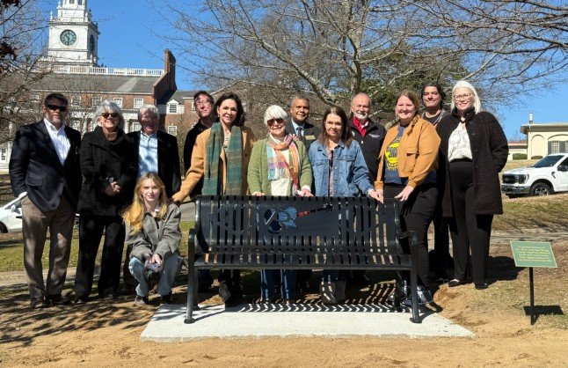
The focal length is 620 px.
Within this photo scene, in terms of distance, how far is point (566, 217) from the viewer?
14922mm

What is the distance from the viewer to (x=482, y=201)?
245 inches

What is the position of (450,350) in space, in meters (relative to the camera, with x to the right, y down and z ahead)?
(1.21, 1.21, 4.52)

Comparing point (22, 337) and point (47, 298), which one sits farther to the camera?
point (47, 298)

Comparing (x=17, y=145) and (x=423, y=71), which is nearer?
(x=17, y=145)

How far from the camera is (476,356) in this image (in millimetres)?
4355

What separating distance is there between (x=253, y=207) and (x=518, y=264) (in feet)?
7.86

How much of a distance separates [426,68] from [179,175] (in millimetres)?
4404

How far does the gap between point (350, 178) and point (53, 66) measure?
1203cm

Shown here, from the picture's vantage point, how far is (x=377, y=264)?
539 centimetres

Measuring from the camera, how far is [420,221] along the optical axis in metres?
6.12

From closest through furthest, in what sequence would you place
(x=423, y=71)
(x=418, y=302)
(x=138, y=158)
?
1. (x=418, y=302)
2. (x=138, y=158)
3. (x=423, y=71)

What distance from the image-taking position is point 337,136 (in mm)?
6160

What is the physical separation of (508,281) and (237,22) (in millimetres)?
6593

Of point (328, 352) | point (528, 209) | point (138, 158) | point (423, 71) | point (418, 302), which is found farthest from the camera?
point (528, 209)

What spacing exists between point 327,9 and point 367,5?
690mm

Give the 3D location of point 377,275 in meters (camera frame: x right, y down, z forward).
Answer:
(1.18, 1.14, 7.84)

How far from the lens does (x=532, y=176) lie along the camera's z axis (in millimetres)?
23219

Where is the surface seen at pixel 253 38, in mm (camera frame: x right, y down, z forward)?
(-532, -2554, 10953)

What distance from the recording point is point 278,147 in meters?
6.11

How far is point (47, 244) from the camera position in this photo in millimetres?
13641

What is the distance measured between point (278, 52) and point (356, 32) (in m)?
1.58

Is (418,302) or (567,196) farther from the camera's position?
(567,196)
